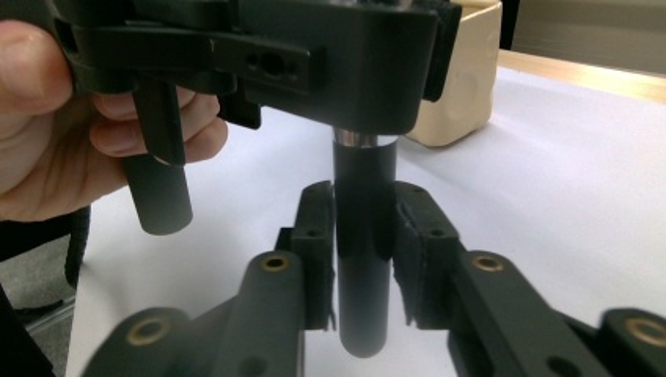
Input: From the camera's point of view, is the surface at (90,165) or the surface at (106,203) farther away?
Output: surface at (106,203)
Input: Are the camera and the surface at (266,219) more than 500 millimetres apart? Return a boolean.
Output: False
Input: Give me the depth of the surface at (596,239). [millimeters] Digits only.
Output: 206
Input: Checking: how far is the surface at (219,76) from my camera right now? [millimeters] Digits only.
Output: 86
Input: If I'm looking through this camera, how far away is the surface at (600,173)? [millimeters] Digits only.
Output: 249
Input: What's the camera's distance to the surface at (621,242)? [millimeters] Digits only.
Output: 201
